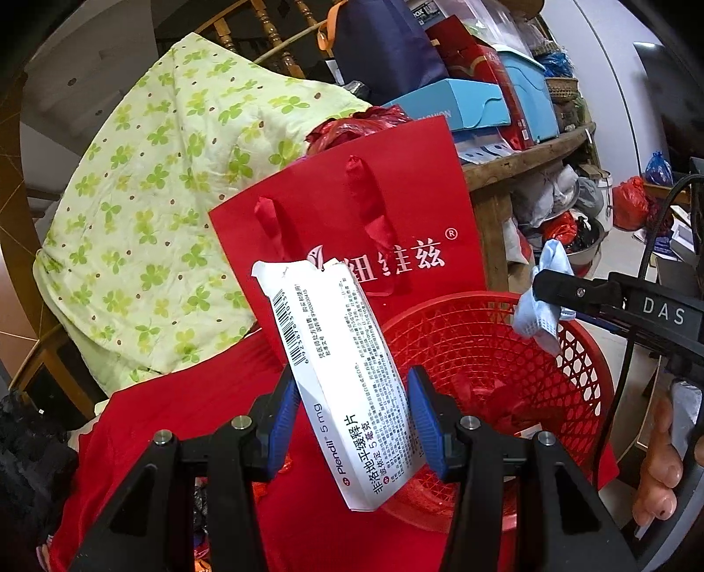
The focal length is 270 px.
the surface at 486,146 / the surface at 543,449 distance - 62.1 cm
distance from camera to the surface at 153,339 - 76.4 cm
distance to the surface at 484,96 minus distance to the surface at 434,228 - 11.0 cm
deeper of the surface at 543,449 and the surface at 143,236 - The surface at 143,236
